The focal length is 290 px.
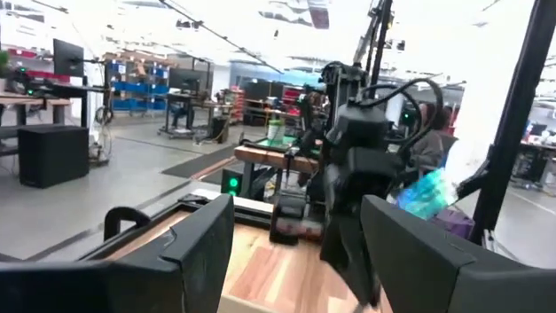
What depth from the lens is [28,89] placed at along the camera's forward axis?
2917 millimetres

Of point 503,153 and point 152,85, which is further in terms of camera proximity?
point 152,85

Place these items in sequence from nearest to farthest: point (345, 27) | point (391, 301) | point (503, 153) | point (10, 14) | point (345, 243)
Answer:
point (391, 301), point (345, 243), point (503, 153), point (10, 14), point (345, 27)

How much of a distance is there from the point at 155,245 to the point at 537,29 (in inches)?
30.15

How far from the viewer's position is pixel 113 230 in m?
0.622

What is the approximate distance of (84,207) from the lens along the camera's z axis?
8.062 feet

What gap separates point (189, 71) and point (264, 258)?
206.01 inches

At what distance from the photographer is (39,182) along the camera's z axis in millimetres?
2685

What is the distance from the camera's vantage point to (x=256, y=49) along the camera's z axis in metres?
5.168

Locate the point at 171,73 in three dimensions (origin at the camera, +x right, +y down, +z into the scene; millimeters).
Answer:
(-1943, -1523, 5259)

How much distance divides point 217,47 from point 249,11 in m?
0.839

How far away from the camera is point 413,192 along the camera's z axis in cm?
27.8

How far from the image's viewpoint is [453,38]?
163.59 inches

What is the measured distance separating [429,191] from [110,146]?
4.801m

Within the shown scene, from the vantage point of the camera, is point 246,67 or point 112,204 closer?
point 112,204

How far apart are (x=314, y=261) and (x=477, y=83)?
4.314 metres

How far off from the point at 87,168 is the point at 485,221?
362.5cm

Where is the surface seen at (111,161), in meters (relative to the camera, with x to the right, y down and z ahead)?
(-2.199, 0.071, 3.780)

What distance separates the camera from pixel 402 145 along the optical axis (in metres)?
0.329

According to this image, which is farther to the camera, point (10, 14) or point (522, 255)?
point (10, 14)

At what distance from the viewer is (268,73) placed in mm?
5375

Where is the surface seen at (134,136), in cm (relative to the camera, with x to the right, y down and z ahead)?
(-261.3, -37.1, 522.5)

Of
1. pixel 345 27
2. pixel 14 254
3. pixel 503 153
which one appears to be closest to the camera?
pixel 503 153
